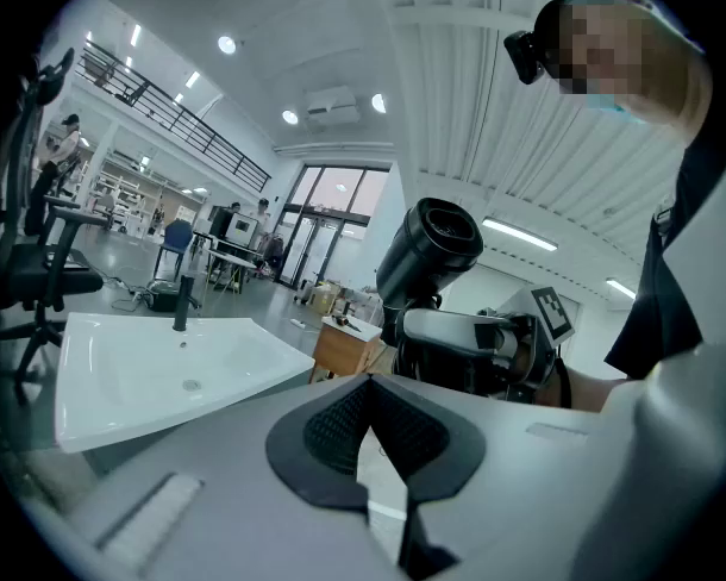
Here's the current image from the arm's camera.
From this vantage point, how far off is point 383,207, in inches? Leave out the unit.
164.6
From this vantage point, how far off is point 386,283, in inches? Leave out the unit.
7.6
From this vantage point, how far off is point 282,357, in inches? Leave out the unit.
23.8
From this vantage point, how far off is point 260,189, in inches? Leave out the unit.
201.9
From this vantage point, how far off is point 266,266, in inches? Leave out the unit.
180.4
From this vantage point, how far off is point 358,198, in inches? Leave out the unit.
189.8
